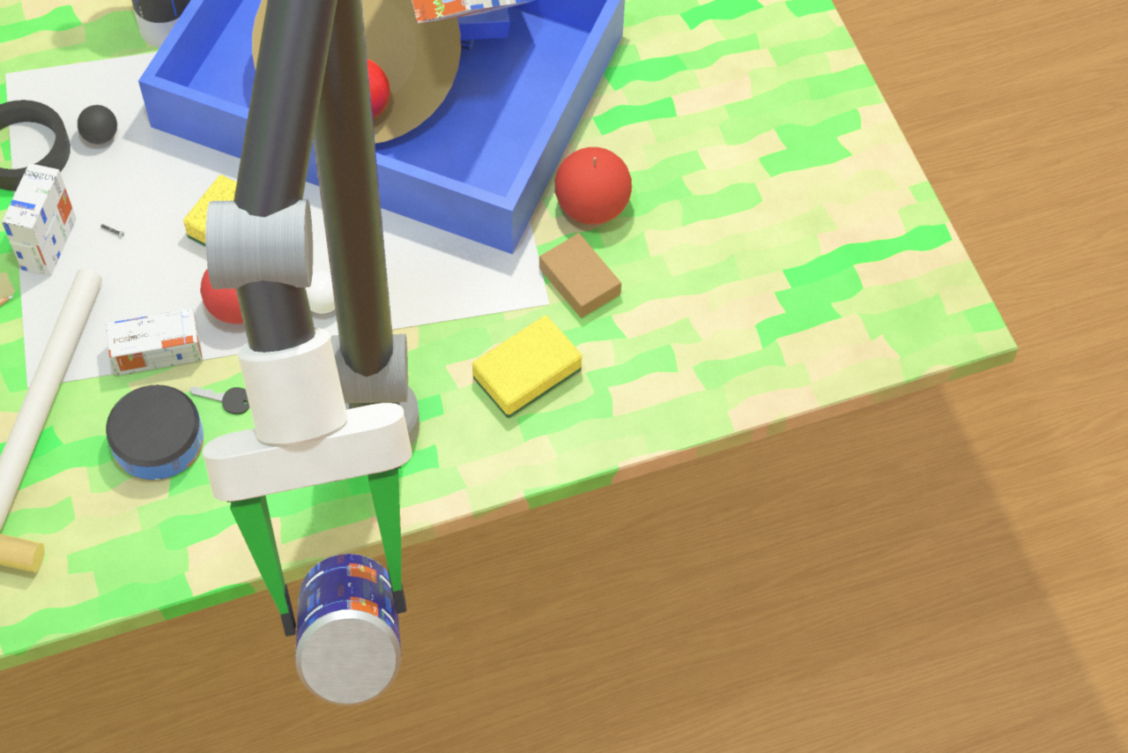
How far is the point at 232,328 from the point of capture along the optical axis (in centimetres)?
182.1

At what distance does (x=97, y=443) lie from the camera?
1758mm

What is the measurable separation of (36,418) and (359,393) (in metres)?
0.32

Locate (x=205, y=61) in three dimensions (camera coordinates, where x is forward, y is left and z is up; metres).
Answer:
(1.977, 0.373, 0.328)

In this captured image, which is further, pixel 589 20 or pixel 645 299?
pixel 589 20

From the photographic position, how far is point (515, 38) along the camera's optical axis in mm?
2000

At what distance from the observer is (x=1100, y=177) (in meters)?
2.77

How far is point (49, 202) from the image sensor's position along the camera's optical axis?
1.80m

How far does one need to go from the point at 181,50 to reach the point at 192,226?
0.20 metres

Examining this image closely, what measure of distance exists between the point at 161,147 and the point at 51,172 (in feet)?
0.49

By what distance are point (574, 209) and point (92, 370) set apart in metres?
0.48

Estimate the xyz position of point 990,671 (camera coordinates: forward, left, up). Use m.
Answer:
(2.385, -0.535, -0.370)

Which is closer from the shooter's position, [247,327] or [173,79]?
[247,327]

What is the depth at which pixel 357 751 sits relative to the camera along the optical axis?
7.605 ft

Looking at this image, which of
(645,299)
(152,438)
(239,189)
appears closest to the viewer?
(239,189)

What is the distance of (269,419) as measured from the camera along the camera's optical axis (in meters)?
1.30

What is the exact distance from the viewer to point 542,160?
1.85m

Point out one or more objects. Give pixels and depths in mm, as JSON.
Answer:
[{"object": "can", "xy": [154, 432], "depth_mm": 1725}]
